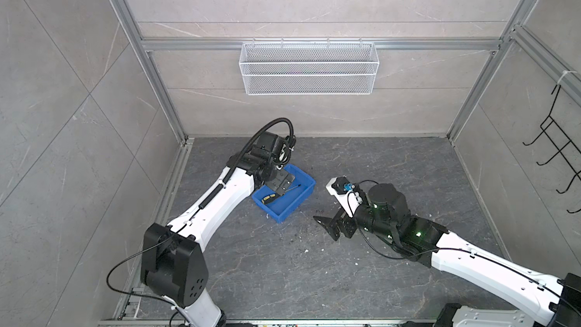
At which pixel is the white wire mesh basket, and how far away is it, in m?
(263, 73), 0.959 m
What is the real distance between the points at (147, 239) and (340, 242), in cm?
61.4
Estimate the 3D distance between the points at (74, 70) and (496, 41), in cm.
123.6
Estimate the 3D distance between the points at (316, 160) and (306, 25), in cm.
49.7
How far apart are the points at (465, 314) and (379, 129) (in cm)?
78.1
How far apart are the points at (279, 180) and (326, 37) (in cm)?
50.3
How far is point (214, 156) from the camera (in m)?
1.167
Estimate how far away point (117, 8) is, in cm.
83.2
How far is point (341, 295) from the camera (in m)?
0.823
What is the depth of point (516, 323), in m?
0.508
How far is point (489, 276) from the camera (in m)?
0.469
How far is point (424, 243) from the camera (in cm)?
53.6
